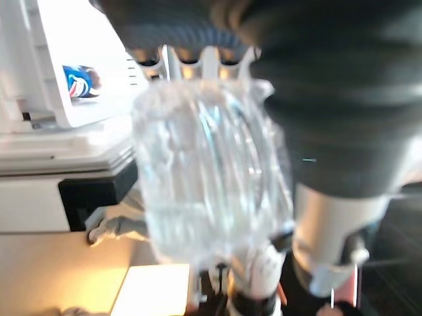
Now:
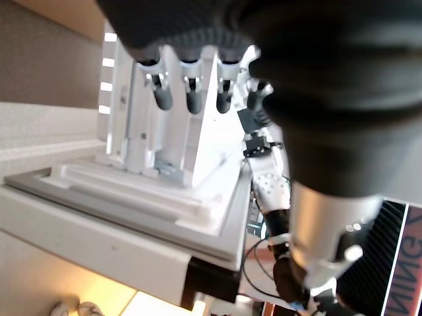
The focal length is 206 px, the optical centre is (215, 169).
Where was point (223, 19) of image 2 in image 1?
on the gripper
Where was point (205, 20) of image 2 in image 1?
on the gripper
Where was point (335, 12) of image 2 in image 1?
on the gripper
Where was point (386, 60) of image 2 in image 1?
on the gripper
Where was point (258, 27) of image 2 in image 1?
on the gripper
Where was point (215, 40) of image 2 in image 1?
on the gripper
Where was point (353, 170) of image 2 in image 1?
on the gripper
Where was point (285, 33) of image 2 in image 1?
on the gripper
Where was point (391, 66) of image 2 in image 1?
on the gripper
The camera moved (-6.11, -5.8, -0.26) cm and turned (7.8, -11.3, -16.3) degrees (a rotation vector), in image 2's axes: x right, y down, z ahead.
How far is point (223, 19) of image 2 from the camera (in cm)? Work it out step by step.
In image 1: it moves with the camera, so can't triangulate
Estimated depth: about 6.1 cm
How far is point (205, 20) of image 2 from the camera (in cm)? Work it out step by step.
In image 1: it moves with the camera, so can't triangulate
Estimated depth: about 6.3 cm
